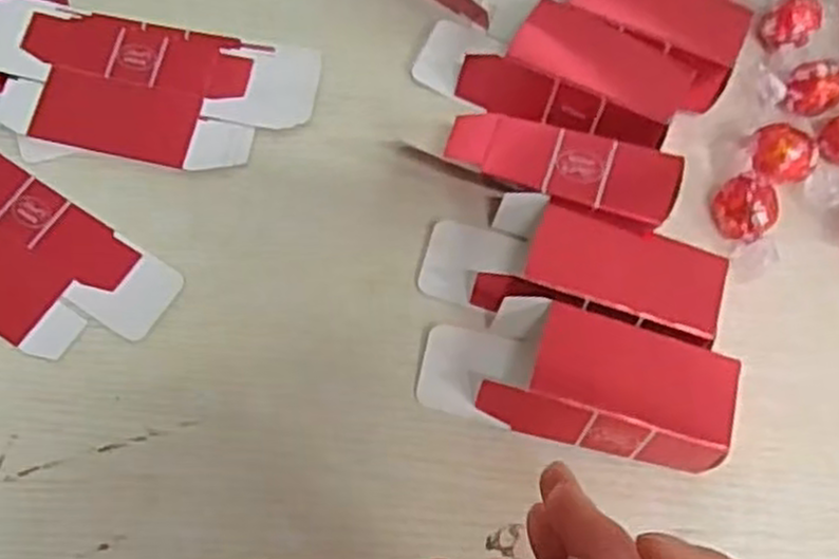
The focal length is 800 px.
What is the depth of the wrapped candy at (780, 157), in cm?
40.9
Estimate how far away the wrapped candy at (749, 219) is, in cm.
40.0
